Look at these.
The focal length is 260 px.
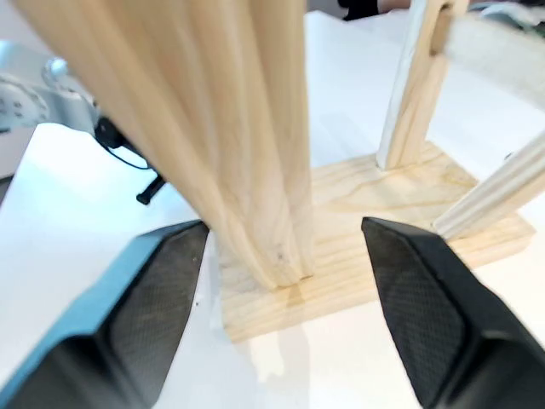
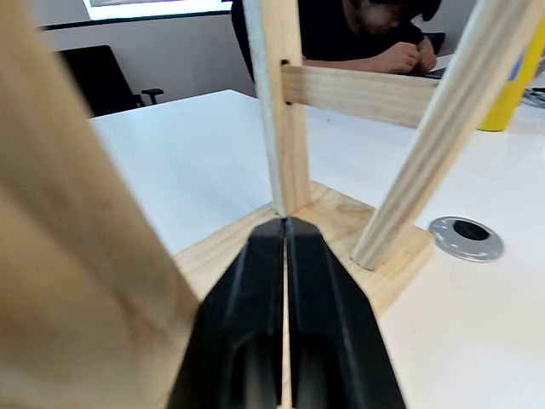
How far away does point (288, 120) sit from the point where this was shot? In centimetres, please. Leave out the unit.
19.8
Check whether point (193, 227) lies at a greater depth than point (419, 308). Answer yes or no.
yes
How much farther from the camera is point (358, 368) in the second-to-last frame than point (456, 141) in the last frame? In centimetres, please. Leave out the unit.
4.5
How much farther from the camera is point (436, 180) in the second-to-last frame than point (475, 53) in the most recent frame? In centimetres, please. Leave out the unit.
15.9
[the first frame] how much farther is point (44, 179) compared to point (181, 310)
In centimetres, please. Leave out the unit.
26.1
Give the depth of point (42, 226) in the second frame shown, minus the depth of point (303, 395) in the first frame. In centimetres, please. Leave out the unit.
-9.9
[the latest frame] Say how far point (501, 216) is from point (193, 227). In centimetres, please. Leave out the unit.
31.3
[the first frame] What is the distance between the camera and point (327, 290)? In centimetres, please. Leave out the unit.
19.5
